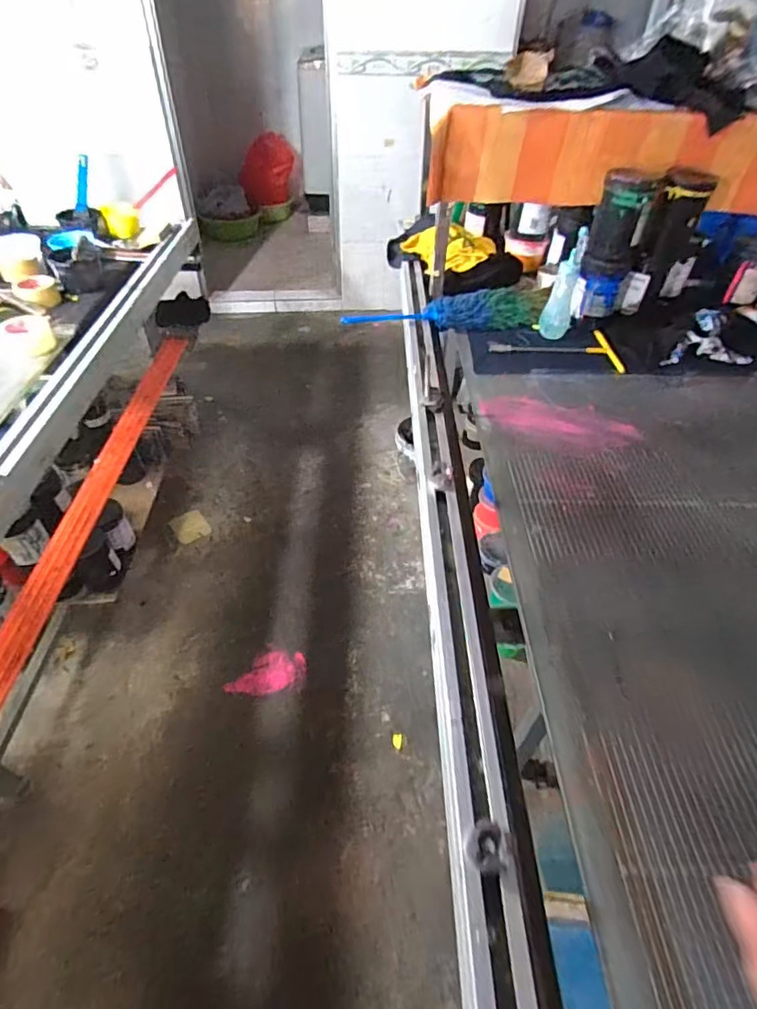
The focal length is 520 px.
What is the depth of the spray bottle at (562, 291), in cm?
117.1
